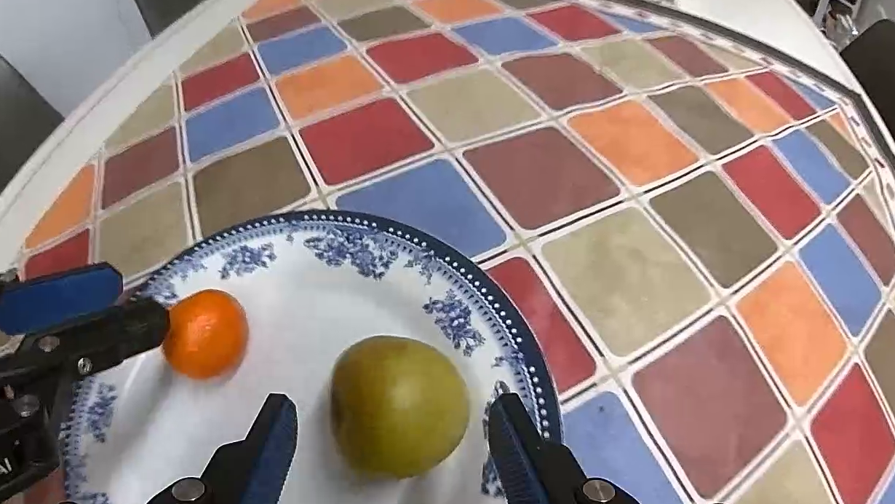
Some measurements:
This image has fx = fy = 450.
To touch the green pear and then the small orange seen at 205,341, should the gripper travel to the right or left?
Left.

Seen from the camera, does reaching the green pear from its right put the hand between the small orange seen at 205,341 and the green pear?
No.

